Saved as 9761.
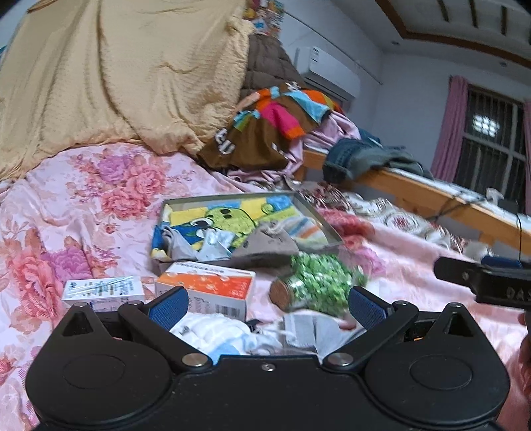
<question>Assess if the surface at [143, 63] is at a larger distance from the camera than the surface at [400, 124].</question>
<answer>no</answer>
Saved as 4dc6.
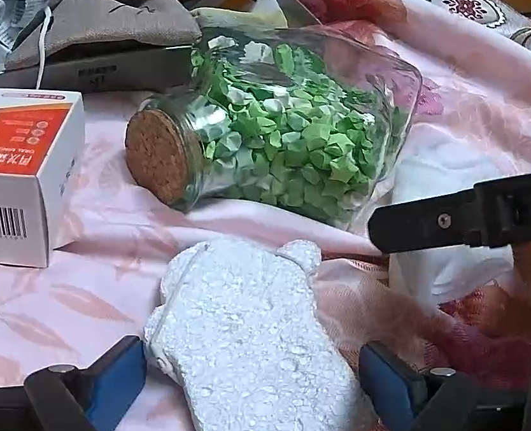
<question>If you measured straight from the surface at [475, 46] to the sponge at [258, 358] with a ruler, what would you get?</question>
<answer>341 mm</answer>
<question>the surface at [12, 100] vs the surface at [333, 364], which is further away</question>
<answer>the surface at [12, 100]</answer>
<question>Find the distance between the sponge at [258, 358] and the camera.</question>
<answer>144 mm</answer>
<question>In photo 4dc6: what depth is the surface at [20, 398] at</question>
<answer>87 mm</answer>
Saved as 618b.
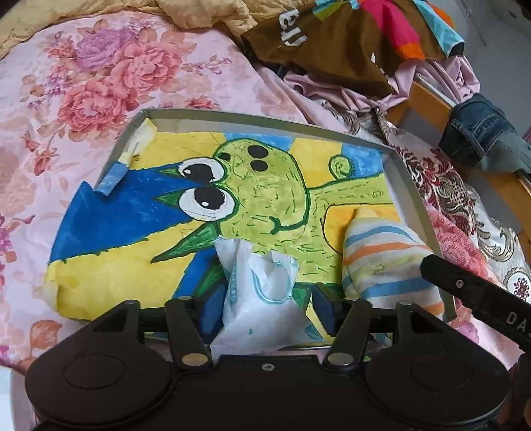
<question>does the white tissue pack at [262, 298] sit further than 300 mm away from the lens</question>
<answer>no</answer>
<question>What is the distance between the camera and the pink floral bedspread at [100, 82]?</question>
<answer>301 mm</answer>
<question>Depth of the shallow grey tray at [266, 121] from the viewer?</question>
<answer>294 mm</answer>
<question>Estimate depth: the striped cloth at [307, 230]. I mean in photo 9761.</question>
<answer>452 mm</answer>
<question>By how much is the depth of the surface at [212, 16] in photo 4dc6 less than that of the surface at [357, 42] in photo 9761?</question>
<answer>1741 mm</answer>
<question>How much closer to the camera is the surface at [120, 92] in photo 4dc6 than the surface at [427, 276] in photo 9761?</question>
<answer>135 mm</answer>
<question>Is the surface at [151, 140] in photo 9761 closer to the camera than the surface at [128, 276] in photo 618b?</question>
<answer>no</answer>
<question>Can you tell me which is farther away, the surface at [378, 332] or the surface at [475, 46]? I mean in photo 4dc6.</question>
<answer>the surface at [475, 46]</answer>
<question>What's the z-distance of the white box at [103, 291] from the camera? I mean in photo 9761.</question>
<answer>253 mm</answer>
